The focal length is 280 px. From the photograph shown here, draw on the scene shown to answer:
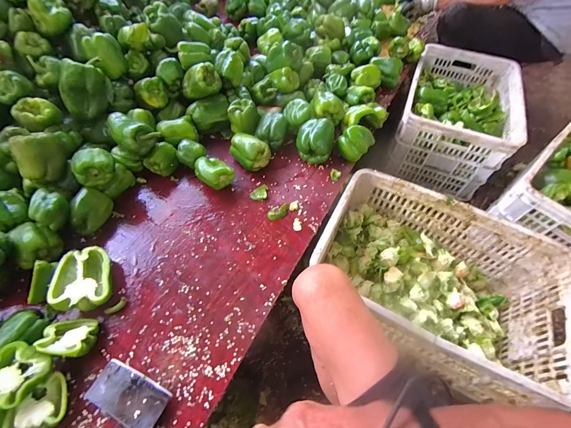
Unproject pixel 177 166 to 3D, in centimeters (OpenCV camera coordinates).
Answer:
(-27.2, -12.0, 71.5)

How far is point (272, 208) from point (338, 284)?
29.8 cm

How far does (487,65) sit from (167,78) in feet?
3.769

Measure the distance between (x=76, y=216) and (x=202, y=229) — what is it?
24.9 centimetres

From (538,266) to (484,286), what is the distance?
15.7 centimetres

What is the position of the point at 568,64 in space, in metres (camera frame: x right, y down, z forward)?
(1.356, -0.717, 1.355)

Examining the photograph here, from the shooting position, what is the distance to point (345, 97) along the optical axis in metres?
0.903

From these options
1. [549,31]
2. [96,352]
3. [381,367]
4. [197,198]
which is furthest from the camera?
[549,31]

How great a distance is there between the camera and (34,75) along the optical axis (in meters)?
0.703

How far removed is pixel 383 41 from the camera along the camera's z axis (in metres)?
1.116

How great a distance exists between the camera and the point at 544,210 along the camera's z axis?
73.9 centimetres

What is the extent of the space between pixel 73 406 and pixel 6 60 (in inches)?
29.37

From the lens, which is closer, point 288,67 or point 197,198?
point 197,198

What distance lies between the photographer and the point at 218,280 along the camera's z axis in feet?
1.866

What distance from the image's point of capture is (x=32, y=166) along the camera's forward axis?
562mm

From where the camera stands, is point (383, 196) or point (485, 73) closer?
point (383, 196)

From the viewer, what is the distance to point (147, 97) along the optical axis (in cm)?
71.3

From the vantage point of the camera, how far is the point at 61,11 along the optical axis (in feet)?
2.263

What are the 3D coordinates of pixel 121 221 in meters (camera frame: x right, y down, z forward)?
(-0.376, 0.016, 0.652)

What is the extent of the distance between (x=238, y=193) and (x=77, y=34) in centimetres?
56.2

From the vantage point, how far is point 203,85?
0.708 meters

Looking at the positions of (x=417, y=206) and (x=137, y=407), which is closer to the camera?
(x=137, y=407)

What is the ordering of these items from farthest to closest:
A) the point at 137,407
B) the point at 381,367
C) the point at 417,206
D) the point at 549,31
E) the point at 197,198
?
the point at 549,31, the point at 417,206, the point at 197,198, the point at 137,407, the point at 381,367
